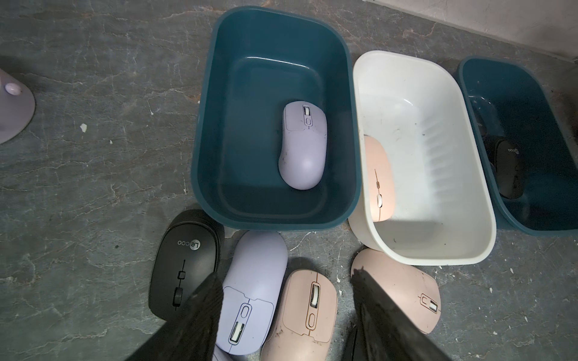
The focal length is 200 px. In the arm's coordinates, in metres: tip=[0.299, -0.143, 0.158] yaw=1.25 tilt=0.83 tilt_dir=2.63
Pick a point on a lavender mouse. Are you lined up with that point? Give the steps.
Lavender mouse: pixel (249, 281)
Going straight down, the gripper lands at: (265, 267)
Error right in the image ≈ -0.015 m
Error up in the image ≈ -0.011 m
Image right, in the arm's axes = (cos(yaw), sin(yaw)) = (cos(1.25), sin(1.25)) = (0.315, 0.949)
Image up, in the arm's axes = (-sin(yaw), cos(yaw)) = (-0.949, 0.315)
Move = error right × image right + error up × image up = -0.015 × (0.315, 0.949) + (-0.011) × (-0.949, 0.315) = (0.006, -0.018) m
New position = tip + move = (0.299, -0.143) + (0.006, -0.018) = (0.305, -0.161) m
Length of the move = √(0.006² + (-0.018)²) = 0.019 m
Lined up (within 0.02 m)? 0.019 < 0.02, so yes
